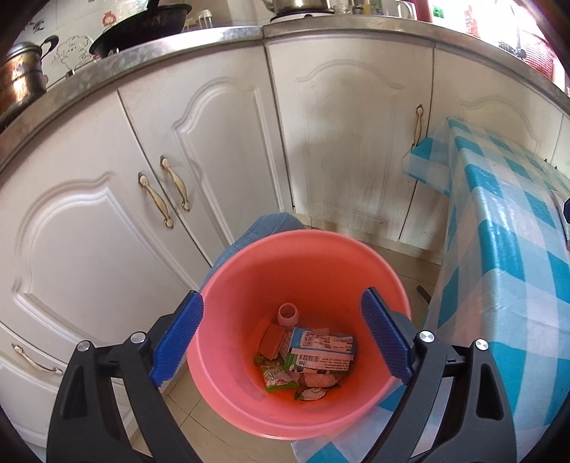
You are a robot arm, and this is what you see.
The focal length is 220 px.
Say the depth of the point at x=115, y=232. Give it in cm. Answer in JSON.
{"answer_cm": 28.9}
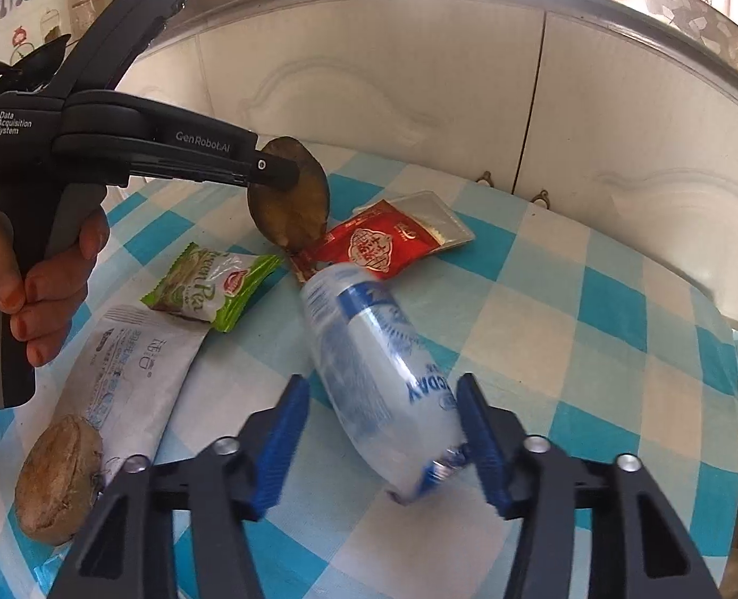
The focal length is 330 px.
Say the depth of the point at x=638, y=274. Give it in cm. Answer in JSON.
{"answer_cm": 18.7}
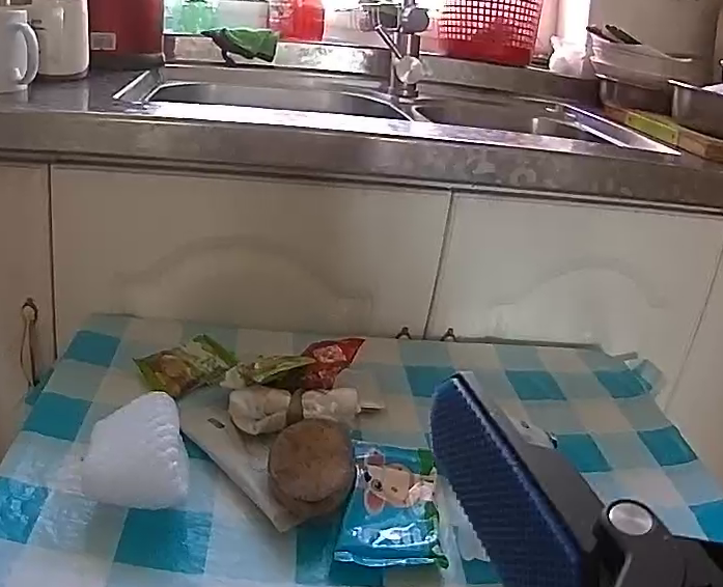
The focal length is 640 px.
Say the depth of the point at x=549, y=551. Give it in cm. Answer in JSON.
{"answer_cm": 8.3}
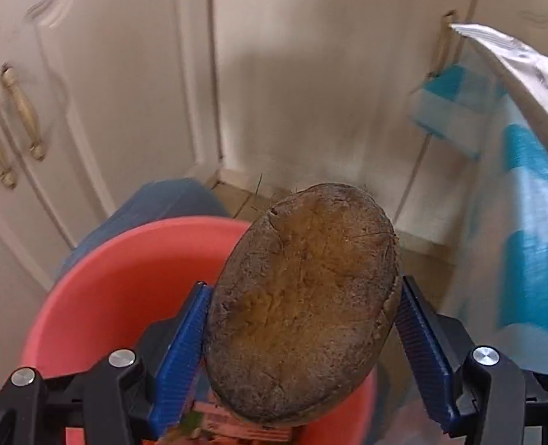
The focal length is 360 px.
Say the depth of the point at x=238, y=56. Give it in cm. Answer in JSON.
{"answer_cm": 61.1}
